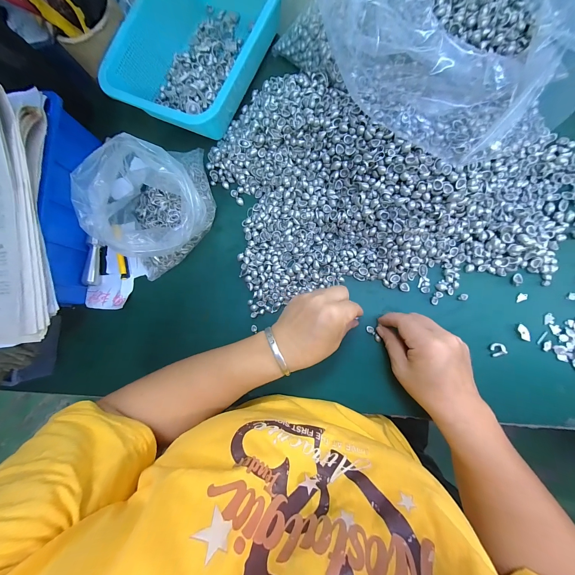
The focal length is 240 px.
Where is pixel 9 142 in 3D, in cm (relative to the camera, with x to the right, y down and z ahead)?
(-30.5, -16.0, 26.7)

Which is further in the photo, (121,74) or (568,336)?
(121,74)

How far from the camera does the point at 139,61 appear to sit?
0.355 meters

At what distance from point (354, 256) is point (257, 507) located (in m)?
0.270

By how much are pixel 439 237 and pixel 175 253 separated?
359mm

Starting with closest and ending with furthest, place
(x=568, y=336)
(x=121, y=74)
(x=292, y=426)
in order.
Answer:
(x=292, y=426) → (x=568, y=336) → (x=121, y=74)

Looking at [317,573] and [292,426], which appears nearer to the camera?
[317,573]

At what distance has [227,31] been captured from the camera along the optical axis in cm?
38.7

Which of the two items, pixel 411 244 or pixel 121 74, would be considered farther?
pixel 121 74

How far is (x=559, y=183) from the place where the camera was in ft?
0.986

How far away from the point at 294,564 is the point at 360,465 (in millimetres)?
85

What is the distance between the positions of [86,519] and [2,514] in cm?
4.0

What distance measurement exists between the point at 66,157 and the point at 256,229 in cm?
28.1

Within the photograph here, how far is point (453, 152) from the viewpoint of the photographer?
28.5cm

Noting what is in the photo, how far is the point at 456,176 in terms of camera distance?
0.282 m

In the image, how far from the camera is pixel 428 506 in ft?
0.564

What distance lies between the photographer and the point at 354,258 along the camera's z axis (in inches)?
12.66

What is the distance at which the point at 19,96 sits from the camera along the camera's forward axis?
1.017 ft

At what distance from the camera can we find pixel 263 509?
0.535 ft

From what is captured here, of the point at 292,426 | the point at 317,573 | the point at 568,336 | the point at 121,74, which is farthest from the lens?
the point at 121,74

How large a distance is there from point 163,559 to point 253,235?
308 millimetres

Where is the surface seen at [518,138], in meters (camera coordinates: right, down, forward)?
(0.284, -0.183, 0.299)

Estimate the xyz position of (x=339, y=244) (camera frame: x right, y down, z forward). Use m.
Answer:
(0.071, -0.058, 0.330)
